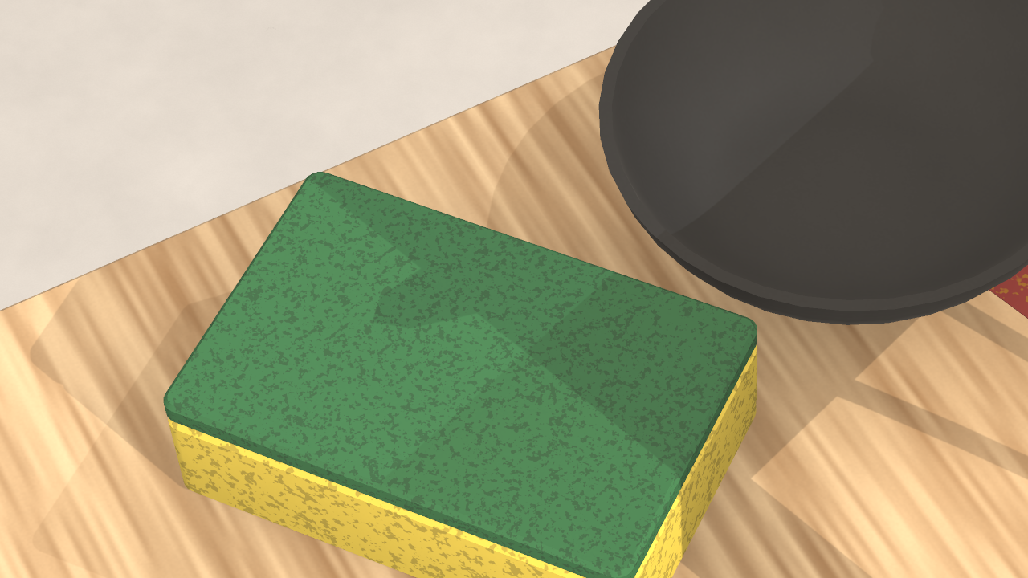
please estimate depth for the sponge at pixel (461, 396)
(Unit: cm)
64.8
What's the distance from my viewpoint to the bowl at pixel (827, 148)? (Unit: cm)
72.2
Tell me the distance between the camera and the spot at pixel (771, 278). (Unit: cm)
69.7
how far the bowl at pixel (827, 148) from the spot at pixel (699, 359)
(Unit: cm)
9.3
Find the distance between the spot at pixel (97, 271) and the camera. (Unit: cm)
71.7
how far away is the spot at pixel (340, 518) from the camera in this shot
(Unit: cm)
65.4
